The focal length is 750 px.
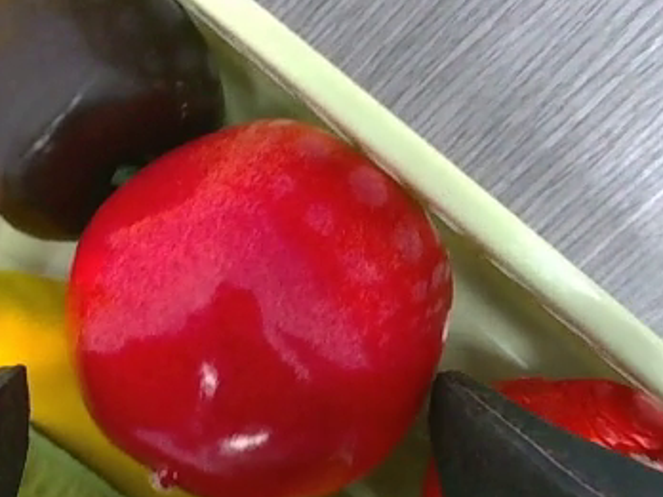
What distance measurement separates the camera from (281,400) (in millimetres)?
131

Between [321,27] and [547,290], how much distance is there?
0.108 metres

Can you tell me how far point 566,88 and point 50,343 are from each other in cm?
13.8

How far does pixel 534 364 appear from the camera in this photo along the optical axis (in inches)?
7.36

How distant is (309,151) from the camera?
143 millimetres

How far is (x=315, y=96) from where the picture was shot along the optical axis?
0.382 ft

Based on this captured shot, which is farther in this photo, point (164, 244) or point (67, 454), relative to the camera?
point (67, 454)

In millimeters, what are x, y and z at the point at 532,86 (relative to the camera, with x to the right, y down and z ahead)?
(48, -39, 193)

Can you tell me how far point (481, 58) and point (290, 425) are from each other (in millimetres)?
109

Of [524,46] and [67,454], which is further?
[524,46]

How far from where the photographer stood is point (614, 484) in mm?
90

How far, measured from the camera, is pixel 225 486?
0.456 ft

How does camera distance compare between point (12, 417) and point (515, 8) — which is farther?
point (515, 8)

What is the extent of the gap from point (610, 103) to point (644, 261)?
0.127 ft

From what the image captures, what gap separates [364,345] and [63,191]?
7.8 cm

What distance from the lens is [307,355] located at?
0.425 feet

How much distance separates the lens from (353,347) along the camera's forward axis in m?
0.132

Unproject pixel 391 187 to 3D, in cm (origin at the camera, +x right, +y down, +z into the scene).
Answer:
(1.1, -1.1, 14.4)

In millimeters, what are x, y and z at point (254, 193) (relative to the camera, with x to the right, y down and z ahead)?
(-14, -10, 135)

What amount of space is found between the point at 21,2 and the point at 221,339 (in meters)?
0.088

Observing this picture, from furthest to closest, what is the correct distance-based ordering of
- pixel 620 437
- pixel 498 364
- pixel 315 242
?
1. pixel 498 364
2. pixel 620 437
3. pixel 315 242

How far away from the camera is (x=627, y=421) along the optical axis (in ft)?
0.505

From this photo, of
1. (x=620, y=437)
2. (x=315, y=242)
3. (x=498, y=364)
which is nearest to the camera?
(x=315, y=242)
